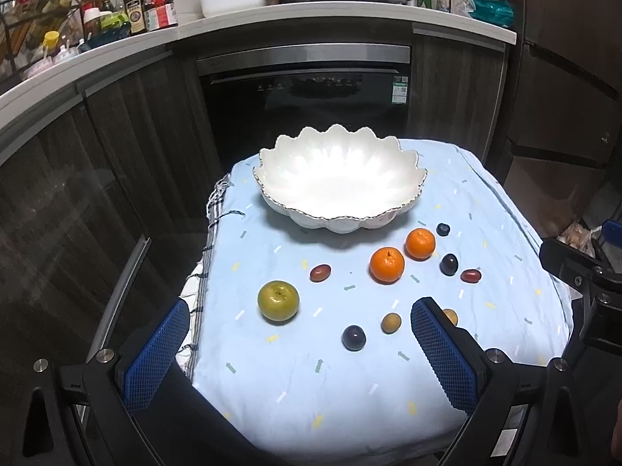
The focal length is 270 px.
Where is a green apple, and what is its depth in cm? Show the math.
Location: (278, 300)
Edges: (257, 301), (299, 301)
Apparent size = 299 - 257 = 42 px
Physical size: about 4.7 cm
Depth = focal length * physical size / apparent size = 270 * 4.7 / 42 = 30.2 cm
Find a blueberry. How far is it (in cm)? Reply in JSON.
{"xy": [443, 229], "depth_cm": 37.5}
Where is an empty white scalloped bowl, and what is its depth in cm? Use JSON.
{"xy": [385, 161], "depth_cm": 49.1}
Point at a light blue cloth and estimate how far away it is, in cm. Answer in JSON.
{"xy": [303, 397], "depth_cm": 23.5}
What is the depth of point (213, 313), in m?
0.315
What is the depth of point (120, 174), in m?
0.421
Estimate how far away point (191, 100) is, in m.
0.685
